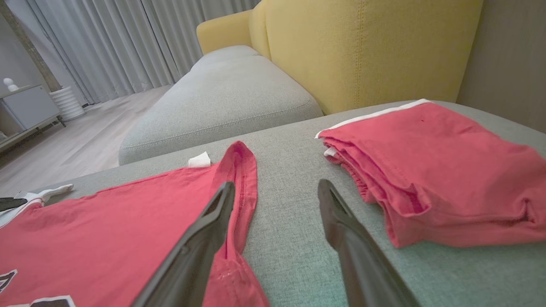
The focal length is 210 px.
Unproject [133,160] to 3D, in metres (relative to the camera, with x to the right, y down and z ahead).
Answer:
(-0.345, -0.026, 0.513)

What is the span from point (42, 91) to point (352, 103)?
3.110 metres

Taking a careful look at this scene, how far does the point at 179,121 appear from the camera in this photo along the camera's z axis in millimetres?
535

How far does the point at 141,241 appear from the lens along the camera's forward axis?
172 mm

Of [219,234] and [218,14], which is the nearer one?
[219,234]

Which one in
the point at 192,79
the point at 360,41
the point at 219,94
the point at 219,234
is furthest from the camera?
the point at 192,79

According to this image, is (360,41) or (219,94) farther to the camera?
(219,94)

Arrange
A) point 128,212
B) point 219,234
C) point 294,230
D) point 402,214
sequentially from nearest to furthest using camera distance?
point 219,234, point 402,214, point 294,230, point 128,212

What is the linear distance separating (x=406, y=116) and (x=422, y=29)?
332 mm

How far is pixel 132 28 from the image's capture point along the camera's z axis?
276.8cm

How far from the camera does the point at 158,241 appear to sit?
0.170 metres

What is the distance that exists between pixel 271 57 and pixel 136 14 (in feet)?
8.684

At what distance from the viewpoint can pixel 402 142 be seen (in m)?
0.169

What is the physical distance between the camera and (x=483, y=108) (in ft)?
1.515

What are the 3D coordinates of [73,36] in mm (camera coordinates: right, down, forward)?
(-2704, -1818, 2673)

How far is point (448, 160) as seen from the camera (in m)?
0.148

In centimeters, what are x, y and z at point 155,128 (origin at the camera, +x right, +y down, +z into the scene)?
(-30.2, -10.7, 53.4)

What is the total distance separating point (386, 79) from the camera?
44.5 centimetres

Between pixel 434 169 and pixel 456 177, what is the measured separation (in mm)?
13

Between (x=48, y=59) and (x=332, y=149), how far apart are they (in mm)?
3963

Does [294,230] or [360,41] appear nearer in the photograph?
[294,230]

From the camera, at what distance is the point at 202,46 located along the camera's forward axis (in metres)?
2.495

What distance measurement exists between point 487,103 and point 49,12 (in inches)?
172.34
